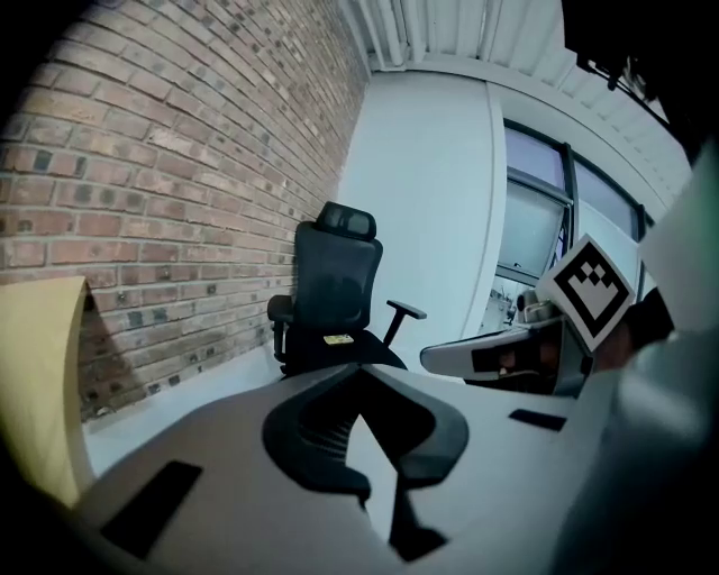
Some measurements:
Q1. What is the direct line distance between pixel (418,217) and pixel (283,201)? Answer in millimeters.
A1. 803 millimeters

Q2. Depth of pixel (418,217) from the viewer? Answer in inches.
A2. 40.2 inches

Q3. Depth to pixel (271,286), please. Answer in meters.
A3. 0.785 meters

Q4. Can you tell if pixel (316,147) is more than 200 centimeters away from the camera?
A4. no

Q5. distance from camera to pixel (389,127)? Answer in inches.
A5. 39.8 inches

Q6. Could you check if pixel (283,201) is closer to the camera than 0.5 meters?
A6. no

